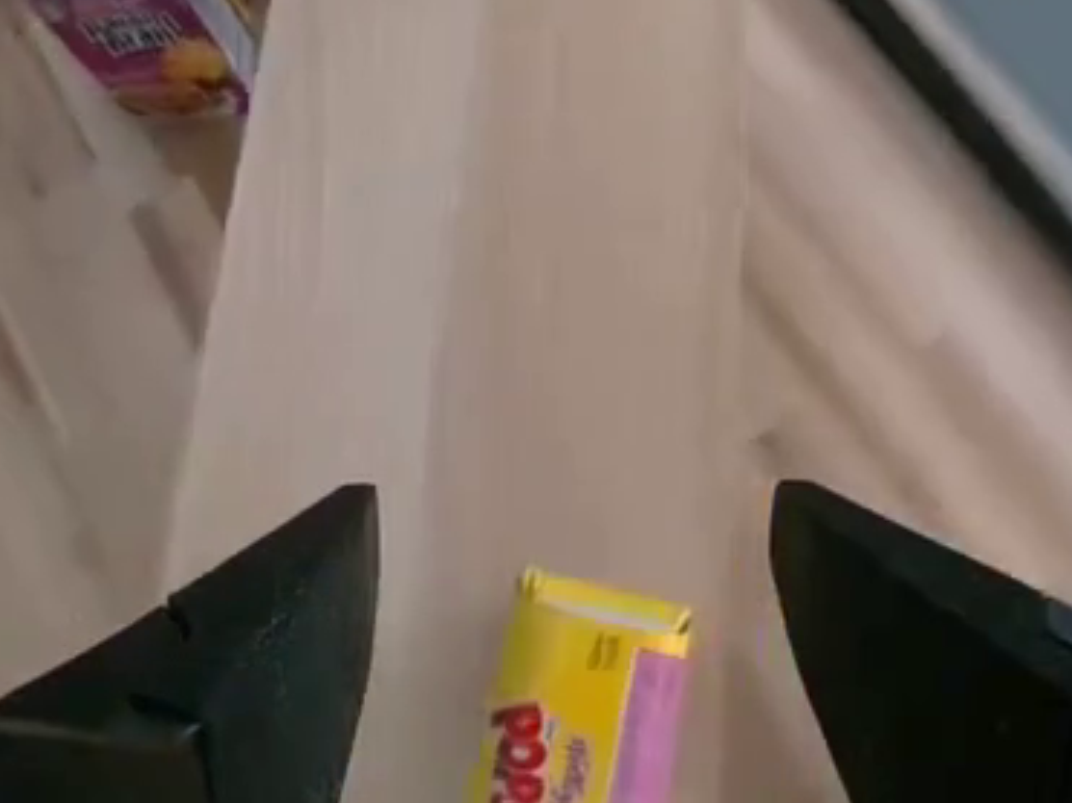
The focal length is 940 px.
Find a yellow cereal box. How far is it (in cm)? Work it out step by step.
Location: (573, 778)
Edges: (486, 721), (670, 755)
Size in pixels = sqrt((670 - 486)^2 + (755 - 721)^2) = 187 px
True size ≈ 3.8 cm
Distance from the camera = focal length * true size / size in pixels = 940 * 3.8 / 187 = 19.1 cm
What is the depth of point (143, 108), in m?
0.539
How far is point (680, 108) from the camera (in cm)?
36.4
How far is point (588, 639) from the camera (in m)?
0.191
